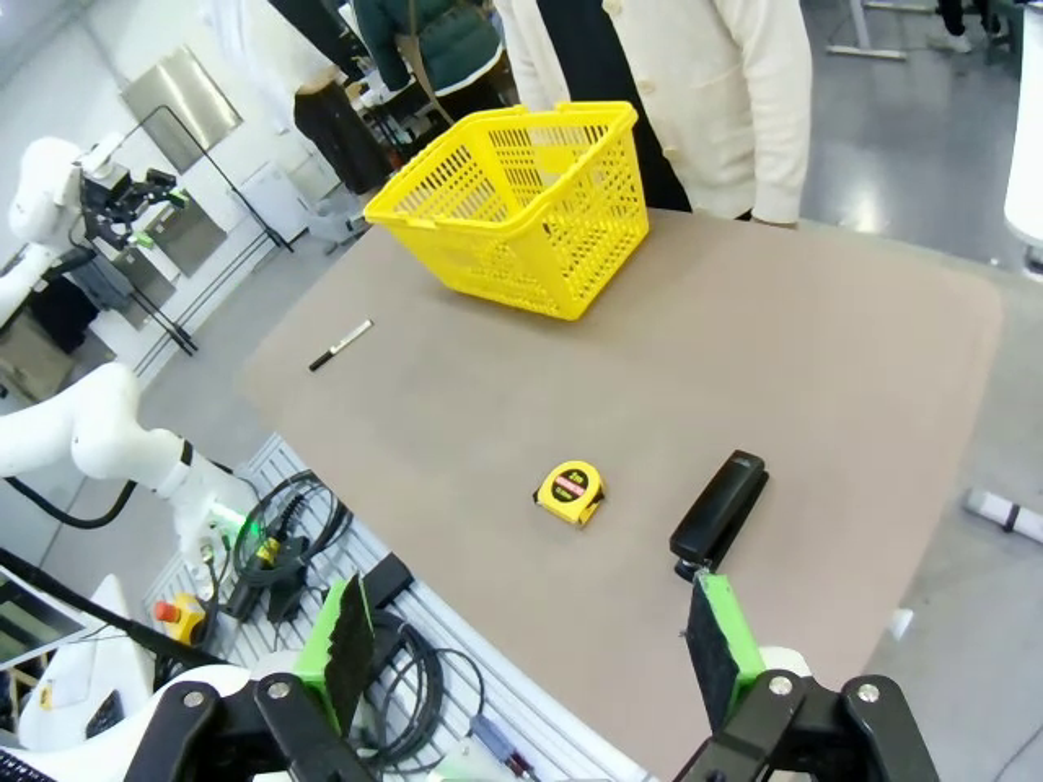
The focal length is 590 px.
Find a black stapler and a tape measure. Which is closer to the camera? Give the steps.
Black stapler: pixel (701, 541), depth ≈ 44.9 cm
Tape measure: pixel (571, 492), depth ≈ 56.6 cm
Compare the depths: 44.9 < 56.6
Closer: black stapler
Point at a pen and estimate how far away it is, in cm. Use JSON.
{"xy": [334, 349], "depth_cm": 98.4}
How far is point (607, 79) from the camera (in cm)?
74.8
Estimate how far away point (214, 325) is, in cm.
395.9
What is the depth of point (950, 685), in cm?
86.8
